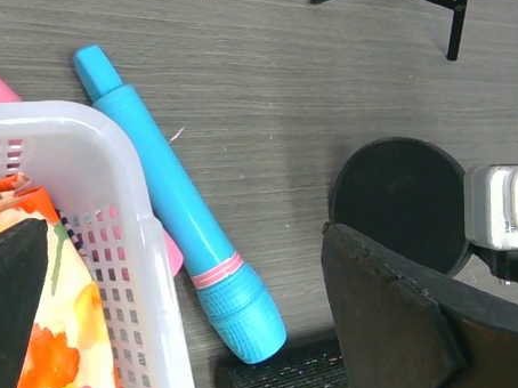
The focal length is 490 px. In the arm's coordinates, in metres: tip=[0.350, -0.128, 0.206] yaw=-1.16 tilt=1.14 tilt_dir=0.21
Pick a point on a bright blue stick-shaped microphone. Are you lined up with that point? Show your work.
Bright blue stick-shaped microphone: pixel (233, 294)
Where the gripper would land if it went straight down: (92, 251)
Offset right in the picture ≈ 0.097 m
Offset up in the picture ≈ -0.023 m
Picture right, in the arm's axes = (cos(yaw), sin(yaw)) = (cos(-1.16), sin(-1.16)) = (0.399, -0.917)
Picture up, in the arm's axes = (-sin(yaw), cos(yaw)) = (0.917, 0.399)
Move = offset right × picture right + offset up × picture up = 0.097 × (0.399, -0.917) + (-0.023) × (0.917, 0.399) = (0.018, -0.098) m
Target = tip + move = (0.350, -0.128) + (0.018, -0.098) = (0.368, -0.226) m
Distance to move = √(0.018² + (-0.098)²) = 0.100 m
Lined up (within 0.02 m)? 0.100 ≥ 0.02, so no
